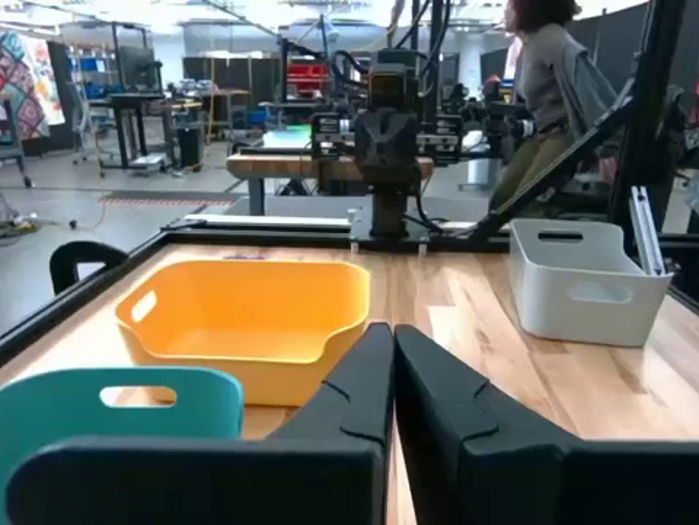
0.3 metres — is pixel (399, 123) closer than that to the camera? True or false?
false

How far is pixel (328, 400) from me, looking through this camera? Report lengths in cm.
6.8 centimetres

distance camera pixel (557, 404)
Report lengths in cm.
39.0 centimetres

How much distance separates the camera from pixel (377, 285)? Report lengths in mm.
627 millimetres

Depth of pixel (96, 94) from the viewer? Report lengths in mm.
5018 millimetres

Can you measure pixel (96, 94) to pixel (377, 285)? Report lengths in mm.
5481 millimetres

